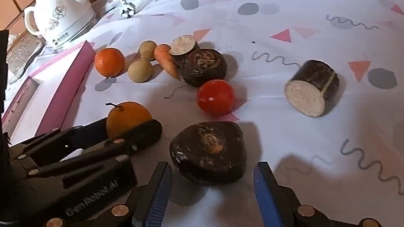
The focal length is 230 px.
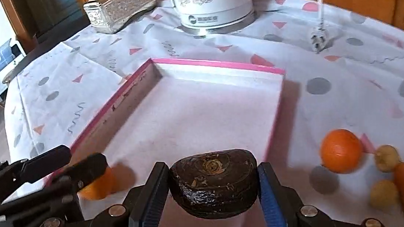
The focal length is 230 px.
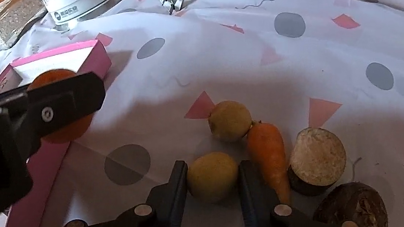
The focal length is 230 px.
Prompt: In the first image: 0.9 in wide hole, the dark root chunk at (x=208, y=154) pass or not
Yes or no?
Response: No

